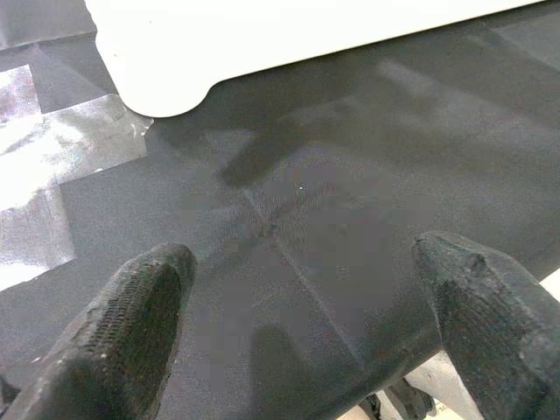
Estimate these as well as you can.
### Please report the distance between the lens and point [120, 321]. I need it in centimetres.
Roughly 6.5 centimetres.

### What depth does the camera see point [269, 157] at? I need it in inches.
About 8.4 inches from the camera.

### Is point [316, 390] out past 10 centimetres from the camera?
Yes

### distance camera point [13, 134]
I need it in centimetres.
Roughly 21.0 centimetres from the viewpoint.

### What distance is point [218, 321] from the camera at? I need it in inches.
The depth is 6.5 inches.

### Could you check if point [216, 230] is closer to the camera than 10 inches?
Yes

